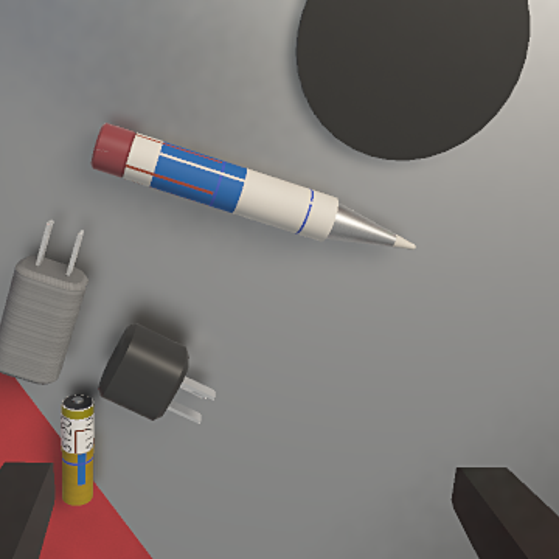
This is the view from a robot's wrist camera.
### How far forward of the tool tip is the coaster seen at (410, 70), along the tool axis (cm)? Number only.
17

### How far should I advance the hand so its fingertips are level with the marker (cm)? Number only.
16

### Left of the end effector or right of it, where's the battery?
left

### How far are you from the charger seen at (39, 315)? Measure from the fingertips. Measure in cm. Number only.
18

### Is the charger seen at (149, 374) less than 9 cm away from the gripper tips or not?
No.

### Before grasping, in my camera's picture, do I need to go up or down to point straight at the marker?
up

